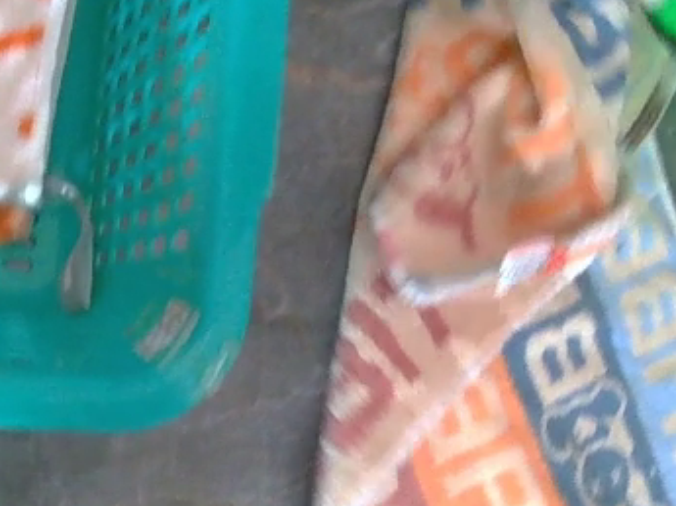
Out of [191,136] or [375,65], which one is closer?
[191,136]

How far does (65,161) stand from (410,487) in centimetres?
19.3

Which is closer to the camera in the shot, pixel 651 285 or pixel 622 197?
pixel 622 197

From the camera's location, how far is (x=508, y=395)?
0.36m

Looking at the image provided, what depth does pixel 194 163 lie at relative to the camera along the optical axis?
211 mm

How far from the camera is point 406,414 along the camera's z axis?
32.3 cm

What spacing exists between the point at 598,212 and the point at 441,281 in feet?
0.25

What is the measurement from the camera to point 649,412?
39.5 cm

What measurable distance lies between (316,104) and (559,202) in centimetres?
11.1

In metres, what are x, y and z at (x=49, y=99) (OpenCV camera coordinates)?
(-0.098, -0.053, 0.254)

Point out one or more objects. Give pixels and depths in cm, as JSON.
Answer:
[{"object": "teal basket", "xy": [204, 214], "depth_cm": 20.2}]

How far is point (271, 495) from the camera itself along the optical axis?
0.30 meters

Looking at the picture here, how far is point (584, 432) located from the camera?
37.6cm

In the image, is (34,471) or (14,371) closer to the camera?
(14,371)

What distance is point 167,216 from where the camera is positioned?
0.718ft

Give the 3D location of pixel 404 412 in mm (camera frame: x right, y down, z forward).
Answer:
(27, 66, 323)

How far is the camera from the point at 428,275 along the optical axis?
0.32 meters

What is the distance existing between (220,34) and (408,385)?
0.570 ft
